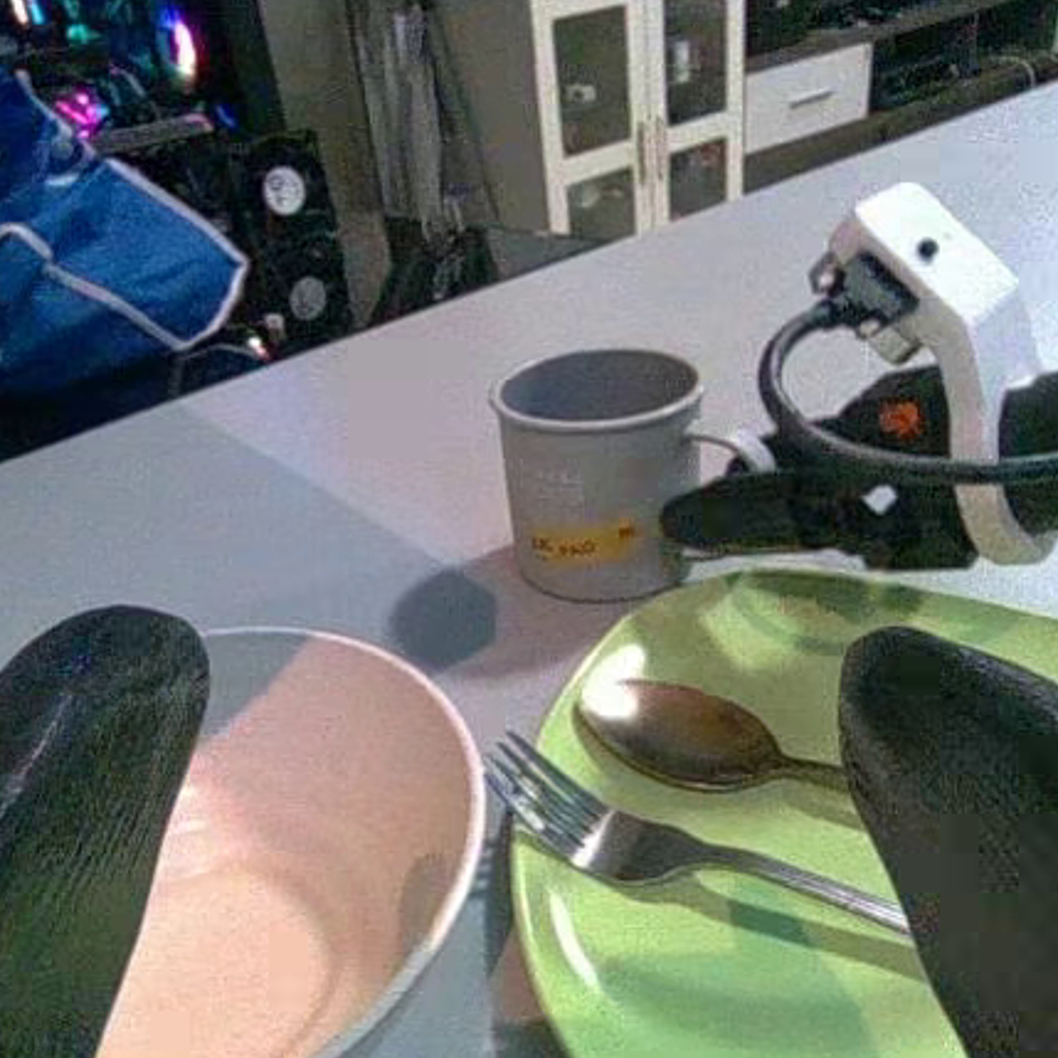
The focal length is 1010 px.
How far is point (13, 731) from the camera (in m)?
0.071
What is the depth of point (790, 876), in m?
0.268
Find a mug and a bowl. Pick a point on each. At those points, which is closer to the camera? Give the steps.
Mug: at (605, 459), depth ≈ 35.7 cm
Bowl: at (319, 849), depth ≈ 28.1 cm
Depths: 28.1 < 35.7
Closer: bowl
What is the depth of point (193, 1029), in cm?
25.3
